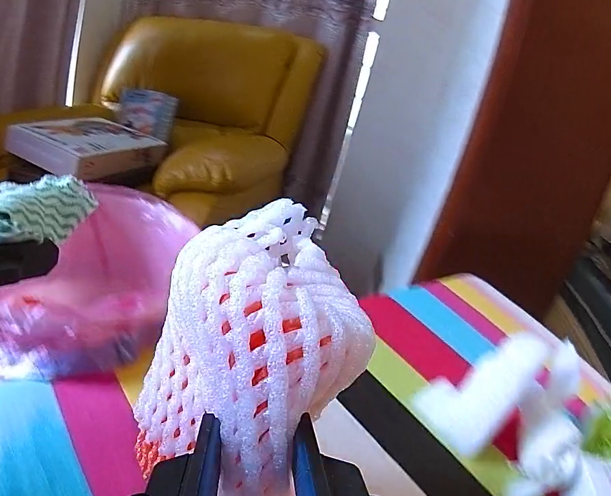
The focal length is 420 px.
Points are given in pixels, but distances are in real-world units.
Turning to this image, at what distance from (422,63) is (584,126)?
878 millimetres

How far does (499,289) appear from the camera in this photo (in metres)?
0.71

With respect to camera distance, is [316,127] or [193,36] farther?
[316,127]

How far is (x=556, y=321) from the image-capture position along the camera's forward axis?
152.2 centimetres

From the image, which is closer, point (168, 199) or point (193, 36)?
point (168, 199)

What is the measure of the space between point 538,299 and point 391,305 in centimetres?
45.2

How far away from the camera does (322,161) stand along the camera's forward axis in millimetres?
1706

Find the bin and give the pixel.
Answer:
(88,298)

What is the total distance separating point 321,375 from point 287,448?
0.02 m

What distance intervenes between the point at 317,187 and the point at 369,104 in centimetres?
44.4

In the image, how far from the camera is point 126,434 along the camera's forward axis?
20.5 centimetres

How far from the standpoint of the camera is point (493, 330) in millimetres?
431

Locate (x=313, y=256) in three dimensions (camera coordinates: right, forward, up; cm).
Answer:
(0.3, 13.5, -0.3)

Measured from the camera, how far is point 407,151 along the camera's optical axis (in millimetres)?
1456

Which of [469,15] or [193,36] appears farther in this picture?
[193,36]

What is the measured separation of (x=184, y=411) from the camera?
4.66 inches

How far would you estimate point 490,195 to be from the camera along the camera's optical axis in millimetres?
655

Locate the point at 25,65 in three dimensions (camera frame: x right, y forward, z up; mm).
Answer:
(-946, 1160, 710)
